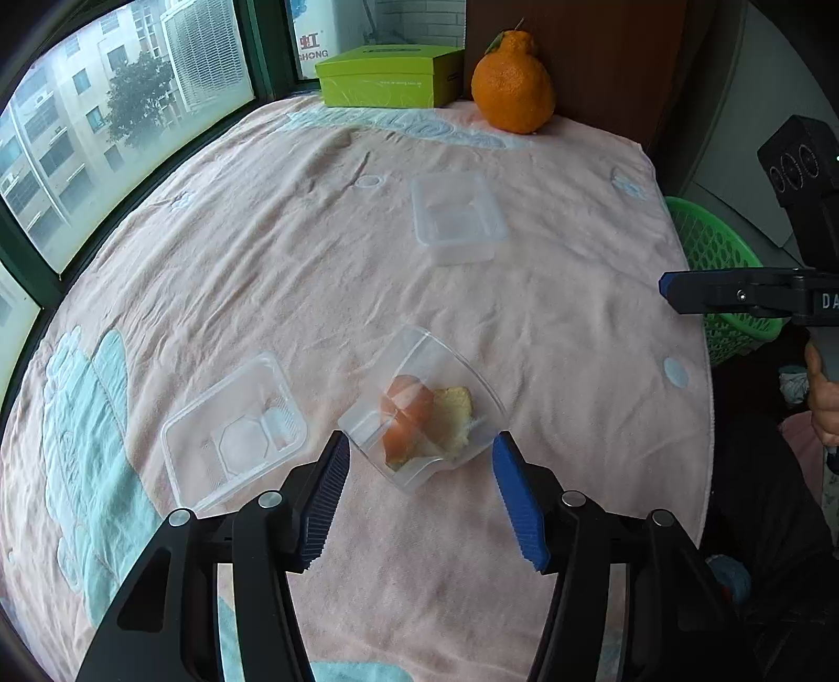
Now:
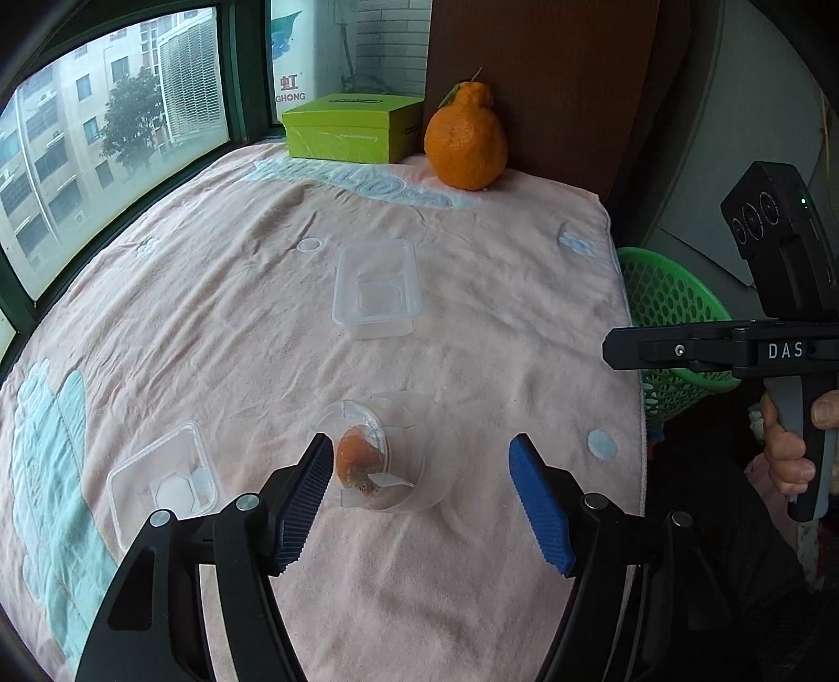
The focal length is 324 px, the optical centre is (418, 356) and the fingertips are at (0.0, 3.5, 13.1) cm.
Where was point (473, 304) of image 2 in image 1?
[547, 234]
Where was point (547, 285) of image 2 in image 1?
[610, 222]
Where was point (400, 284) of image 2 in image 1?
[474, 213]
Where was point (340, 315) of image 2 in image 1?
[424, 237]
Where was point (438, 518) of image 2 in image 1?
[540, 440]
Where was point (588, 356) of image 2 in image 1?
[656, 289]
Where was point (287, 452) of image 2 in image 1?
[377, 380]
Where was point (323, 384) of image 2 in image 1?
[409, 309]
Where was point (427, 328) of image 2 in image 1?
[508, 254]
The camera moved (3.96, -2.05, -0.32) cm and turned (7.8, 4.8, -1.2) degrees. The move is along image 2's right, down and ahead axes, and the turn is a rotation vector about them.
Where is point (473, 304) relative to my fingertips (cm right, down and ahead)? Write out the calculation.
Match in image 1: (547, 234)
Lens distortion: too large to triangulate
Depth ≈ 24.9 cm
Right of the camera = (x − centre x) × depth ÷ focal length = (473 − 418) × 24.9 ÷ 324 = 4.2 cm
Down from the camera = (y − centre y) × depth ÷ focal length = (304 − 356) × 24.9 ÷ 324 = -4.0 cm
Offset = (right, down, depth) − fingertips = (4.2, -4.0, 24.9) − (0.0, 3.5, 13.1) = (4.2, -7.5, 11.8) cm
Would closing now pinch that exact spot? no
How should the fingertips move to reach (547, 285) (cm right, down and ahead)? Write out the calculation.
Match in image 1: (610, 222)
Lens distortion: too large to triangulate
Depth ≈ 26.5 cm
Right of the camera ≈ 11.3 cm
Down from the camera ≈ -6.3 cm
Offset = (right, down, depth) − fingertips = (11.3, -6.3, 26.5) − (0.0, 3.5, 13.1) = (11.3, -9.8, 13.4) cm
Would closing now pinch that exact spot? no
